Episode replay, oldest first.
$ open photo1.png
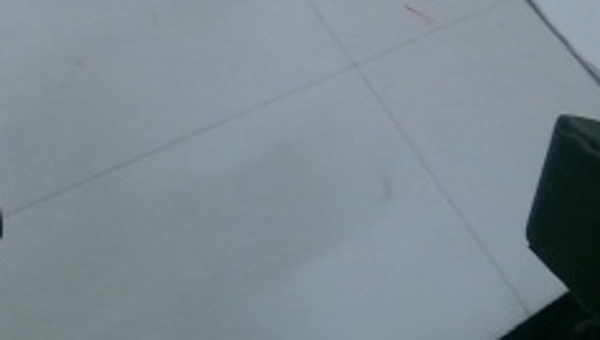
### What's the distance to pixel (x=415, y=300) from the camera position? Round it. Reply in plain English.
18 cm.

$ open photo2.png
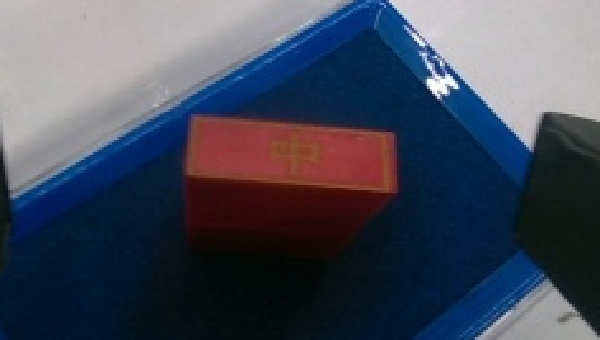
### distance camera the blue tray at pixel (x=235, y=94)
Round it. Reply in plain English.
Its depth is about 13 cm.

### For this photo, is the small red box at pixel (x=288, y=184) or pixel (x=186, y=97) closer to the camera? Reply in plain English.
That's the small red box at pixel (x=288, y=184).

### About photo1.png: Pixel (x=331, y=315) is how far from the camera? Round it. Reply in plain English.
17 cm from the camera.

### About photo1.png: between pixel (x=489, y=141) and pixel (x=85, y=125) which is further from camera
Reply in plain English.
Pixel (x=489, y=141), it's more distant.

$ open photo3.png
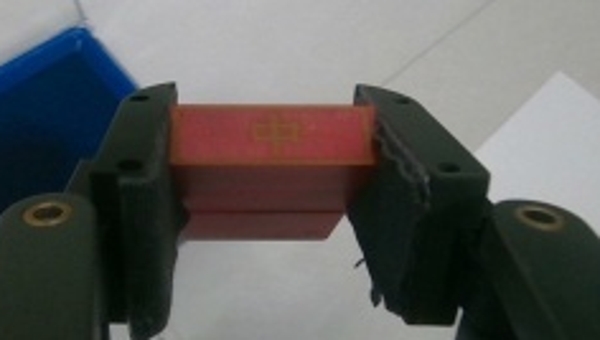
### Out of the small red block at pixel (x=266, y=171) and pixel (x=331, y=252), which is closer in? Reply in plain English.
It looks like the small red block at pixel (x=266, y=171) is nearer.

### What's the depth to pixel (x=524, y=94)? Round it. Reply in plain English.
That's 25 cm.

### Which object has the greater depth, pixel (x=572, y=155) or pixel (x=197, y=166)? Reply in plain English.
Pixel (x=572, y=155) is further away.

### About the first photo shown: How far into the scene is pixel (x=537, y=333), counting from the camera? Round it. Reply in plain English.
The camera is 19 cm from pixel (x=537, y=333).

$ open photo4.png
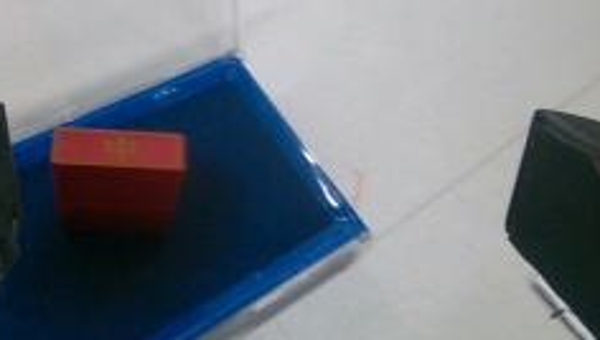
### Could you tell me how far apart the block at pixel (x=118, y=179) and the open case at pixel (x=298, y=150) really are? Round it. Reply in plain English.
I'd say 8 cm.

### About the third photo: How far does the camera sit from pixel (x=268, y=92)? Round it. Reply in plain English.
Maybe 22 cm.

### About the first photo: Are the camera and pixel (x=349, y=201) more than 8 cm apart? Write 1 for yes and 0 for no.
1

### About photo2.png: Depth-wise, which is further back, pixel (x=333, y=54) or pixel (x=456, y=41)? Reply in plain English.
Pixel (x=456, y=41), by depth.

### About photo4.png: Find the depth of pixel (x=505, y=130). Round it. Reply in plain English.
Roughly 25 cm.

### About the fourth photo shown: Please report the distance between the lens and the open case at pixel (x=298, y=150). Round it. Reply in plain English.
Close to 20 cm.

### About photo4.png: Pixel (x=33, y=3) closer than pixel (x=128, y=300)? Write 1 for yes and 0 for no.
0

